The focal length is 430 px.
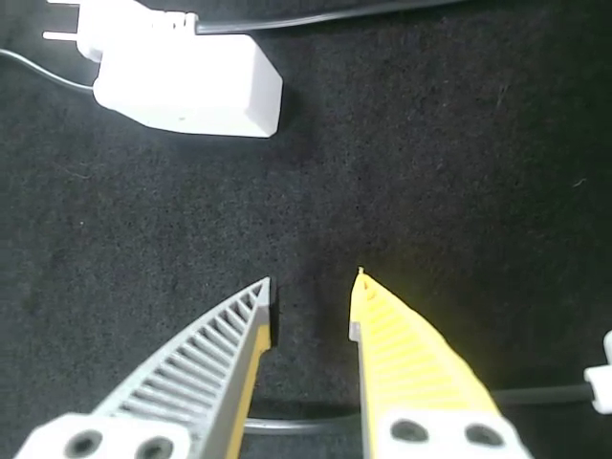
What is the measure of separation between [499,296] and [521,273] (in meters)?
0.011

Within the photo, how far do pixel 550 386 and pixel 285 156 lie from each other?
5.12 inches

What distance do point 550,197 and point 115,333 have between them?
0.190 meters

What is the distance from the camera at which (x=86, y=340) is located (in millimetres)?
205

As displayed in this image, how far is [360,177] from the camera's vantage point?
0.174 meters

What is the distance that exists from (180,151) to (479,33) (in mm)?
134

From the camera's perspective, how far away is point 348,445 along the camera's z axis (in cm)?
16.3

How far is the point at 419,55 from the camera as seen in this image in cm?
17.1

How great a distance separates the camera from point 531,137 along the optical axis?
0.515ft

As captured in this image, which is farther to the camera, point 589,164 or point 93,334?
point 93,334

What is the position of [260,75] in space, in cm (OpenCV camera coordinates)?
(-1.6, -5.5, 15.8)

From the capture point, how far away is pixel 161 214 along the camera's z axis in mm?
199

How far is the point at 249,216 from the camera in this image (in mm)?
186

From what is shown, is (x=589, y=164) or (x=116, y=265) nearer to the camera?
(x=589, y=164)

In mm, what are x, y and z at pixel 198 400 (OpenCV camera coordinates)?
(-21, 35, 87)

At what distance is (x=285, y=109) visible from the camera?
18.5cm
